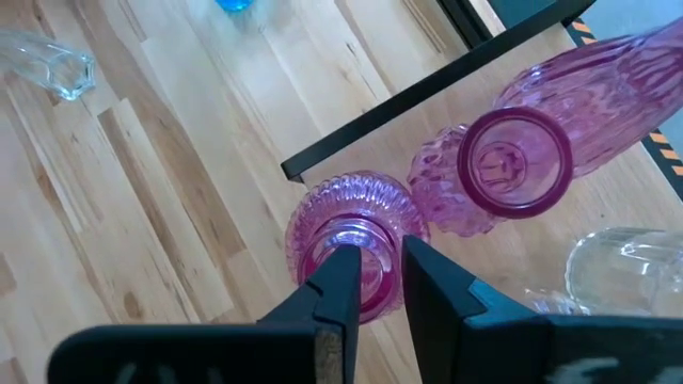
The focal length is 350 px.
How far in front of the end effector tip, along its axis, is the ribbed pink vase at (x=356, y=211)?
6 mm
